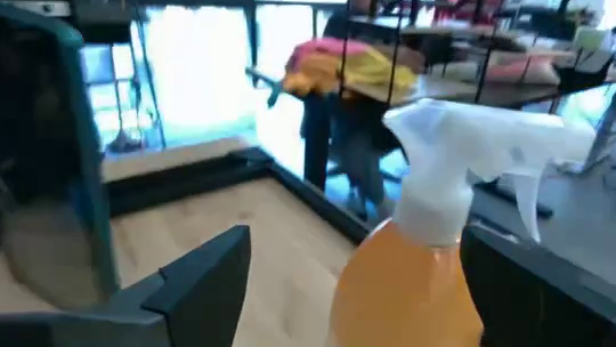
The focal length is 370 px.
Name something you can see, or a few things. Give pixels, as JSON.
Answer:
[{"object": "bottle", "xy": [413, 288]}]

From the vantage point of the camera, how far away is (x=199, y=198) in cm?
55.7

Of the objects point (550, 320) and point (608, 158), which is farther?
point (608, 158)

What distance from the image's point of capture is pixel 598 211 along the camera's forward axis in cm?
222.2

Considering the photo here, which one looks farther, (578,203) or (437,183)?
(578,203)

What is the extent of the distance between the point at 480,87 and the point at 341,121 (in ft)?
1.683

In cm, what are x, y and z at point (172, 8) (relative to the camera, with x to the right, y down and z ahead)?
(-99.8, -122.2, 280.6)

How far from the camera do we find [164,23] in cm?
282.2

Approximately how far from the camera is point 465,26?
3.516ft

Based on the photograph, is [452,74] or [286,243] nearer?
[286,243]

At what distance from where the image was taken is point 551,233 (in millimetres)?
1990

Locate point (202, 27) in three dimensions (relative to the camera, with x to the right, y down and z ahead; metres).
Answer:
(-0.823, -1.140, 2.958)

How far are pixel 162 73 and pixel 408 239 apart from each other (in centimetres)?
310.7

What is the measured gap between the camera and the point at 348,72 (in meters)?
1.149

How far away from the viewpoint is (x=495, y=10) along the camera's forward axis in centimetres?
108.9

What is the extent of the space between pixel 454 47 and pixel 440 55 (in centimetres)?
5.8

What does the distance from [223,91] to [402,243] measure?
320.7 cm

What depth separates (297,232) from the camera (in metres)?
0.497
